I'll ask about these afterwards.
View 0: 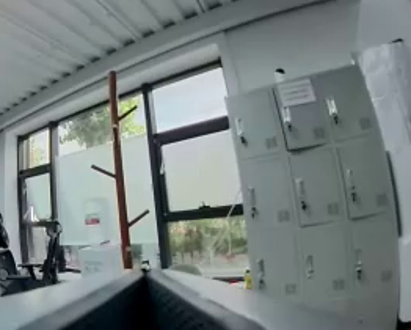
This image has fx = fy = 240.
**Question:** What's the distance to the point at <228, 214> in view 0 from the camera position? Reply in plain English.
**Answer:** From the look of it, the point at <228, 214> in view 0 is 227 cm from the camera.

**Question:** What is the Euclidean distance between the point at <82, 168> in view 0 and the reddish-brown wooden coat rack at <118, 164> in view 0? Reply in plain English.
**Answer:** Taking depth into account, the point at <82, 168> in view 0 and the reddish-brown wooden coat rack at <118, 164> in view 0 are 245 cm apart.

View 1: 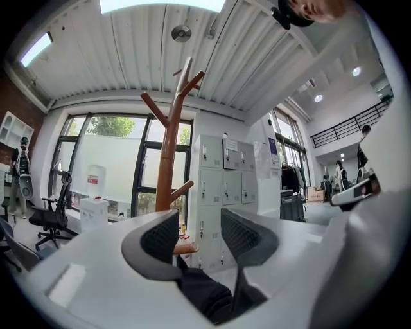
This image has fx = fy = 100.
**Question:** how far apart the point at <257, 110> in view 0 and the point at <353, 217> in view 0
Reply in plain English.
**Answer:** From the point at <257, 110> in view 0 to the point at <353, 217> in view 0 it is 87 cm.

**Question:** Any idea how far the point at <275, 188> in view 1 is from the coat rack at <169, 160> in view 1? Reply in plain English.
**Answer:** Measured in 3D, the distance from the point at <275, 188> in view 1 to the coat rack at <169, 160> in view 1 is 179 cm.

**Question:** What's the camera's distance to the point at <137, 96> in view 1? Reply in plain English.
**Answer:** The point at <137, 96> in view 1 appears at a camera distance of 145 cm.

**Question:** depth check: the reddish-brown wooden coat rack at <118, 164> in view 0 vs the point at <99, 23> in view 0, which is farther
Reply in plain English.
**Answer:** Comparing the point at <99, 23> in view 0 and the reddish-brown wooden coat rack at <118, 164> in view 0, the more distant object is the point at <99, 23> in view 0.

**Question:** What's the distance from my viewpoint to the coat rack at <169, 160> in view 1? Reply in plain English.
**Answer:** The distance from the camera to the coat rack at <169, 160> in view 1 is 20 cm.

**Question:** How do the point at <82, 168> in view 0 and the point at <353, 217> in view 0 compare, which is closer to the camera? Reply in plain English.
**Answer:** From the camera's viewpoint, the closer of the point at <82, 168> in view 0 and the point at <353, 217> in view 0 is the point at <353, 217> in view 0.

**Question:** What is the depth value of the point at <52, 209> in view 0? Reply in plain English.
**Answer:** The camera is separated from the point at <52, 209> in view 0 by 290 cm.

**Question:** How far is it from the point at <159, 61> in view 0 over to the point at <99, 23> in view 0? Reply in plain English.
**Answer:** The estimated distance from the point at <99, 23> in view 0 to the point at <159, 61> in view 0 is 73 cm.

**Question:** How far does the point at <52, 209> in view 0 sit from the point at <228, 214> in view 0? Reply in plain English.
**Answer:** From the point at <228, 214> in view 0 to the point at <52, 209> in view 0 it is 248 cm.

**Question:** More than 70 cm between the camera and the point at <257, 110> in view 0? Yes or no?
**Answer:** yes

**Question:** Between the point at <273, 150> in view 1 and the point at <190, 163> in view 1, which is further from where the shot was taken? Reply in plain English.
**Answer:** Looking at the point at <190, 163> in view 1 and the point at <273, 150> in view 1, the one further back is the point at <273, 150> in view 1.

